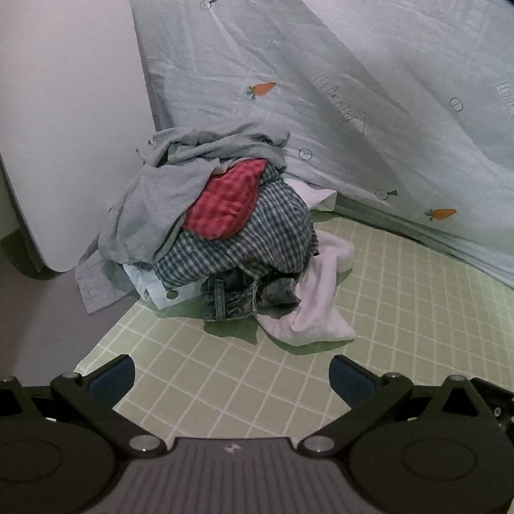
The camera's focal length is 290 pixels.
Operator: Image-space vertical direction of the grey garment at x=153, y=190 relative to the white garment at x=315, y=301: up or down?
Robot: up
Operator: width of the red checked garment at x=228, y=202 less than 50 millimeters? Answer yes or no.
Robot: No.
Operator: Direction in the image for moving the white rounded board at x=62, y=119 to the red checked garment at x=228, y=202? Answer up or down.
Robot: down
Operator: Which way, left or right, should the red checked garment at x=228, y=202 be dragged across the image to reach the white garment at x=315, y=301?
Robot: right
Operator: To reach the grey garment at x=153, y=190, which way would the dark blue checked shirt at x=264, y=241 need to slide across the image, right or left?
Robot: left
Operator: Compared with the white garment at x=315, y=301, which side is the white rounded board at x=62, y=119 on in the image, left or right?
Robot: left
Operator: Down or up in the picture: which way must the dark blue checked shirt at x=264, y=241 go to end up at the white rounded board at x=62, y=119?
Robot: up
